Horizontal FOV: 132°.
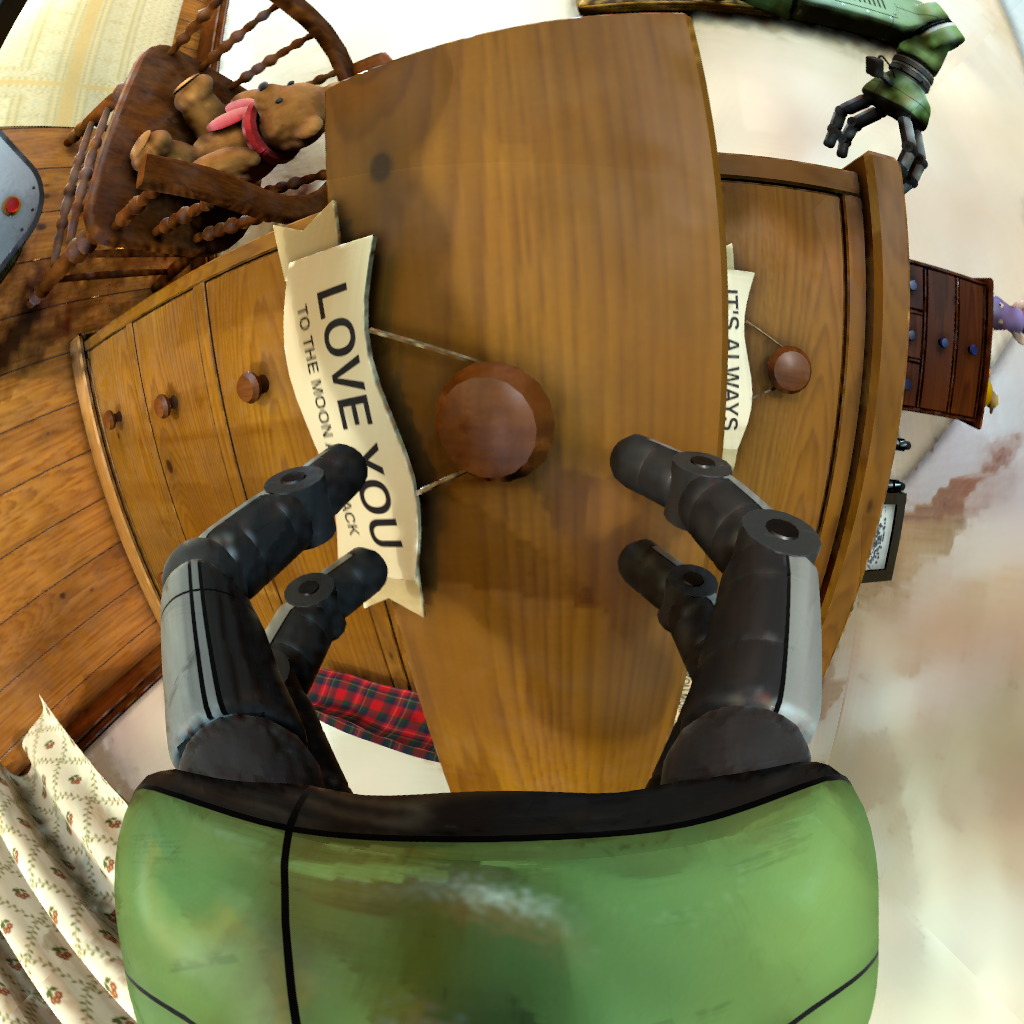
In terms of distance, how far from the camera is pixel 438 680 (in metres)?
0.275

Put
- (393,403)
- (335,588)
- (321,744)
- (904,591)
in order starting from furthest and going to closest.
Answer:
(904,591)
(393,403)
(335,588)
(321,744)

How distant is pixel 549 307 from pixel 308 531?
124 mm

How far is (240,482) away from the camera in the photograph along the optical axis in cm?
64.5

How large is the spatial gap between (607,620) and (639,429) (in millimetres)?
98

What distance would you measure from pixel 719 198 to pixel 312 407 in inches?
7.83

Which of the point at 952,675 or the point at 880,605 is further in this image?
the point at 880,605

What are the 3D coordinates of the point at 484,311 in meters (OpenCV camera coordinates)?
(-0.011, -0.082, 0.170)

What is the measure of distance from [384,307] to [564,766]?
30.7 centimetres

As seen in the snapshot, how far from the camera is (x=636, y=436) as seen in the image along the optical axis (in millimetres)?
122

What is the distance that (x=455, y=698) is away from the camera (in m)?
0.279

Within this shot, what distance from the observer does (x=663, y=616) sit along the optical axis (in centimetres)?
12.7

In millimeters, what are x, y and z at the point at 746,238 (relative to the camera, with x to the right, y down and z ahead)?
(220, -257, 323)

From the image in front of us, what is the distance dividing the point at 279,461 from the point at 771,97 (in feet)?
3.686

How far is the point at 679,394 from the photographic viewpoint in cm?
16.2

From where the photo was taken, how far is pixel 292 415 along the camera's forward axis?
55.6 cm

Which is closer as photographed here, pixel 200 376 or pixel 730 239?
pixel 730 239

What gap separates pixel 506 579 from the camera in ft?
0.733

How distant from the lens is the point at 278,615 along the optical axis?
0.110m

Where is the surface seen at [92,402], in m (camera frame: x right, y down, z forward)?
(-1.020, -0.266, 0.717)

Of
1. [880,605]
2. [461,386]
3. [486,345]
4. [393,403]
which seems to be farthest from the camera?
[880,605]

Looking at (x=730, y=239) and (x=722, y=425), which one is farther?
(x=730, y=239)

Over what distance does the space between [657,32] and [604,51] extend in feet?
0.081
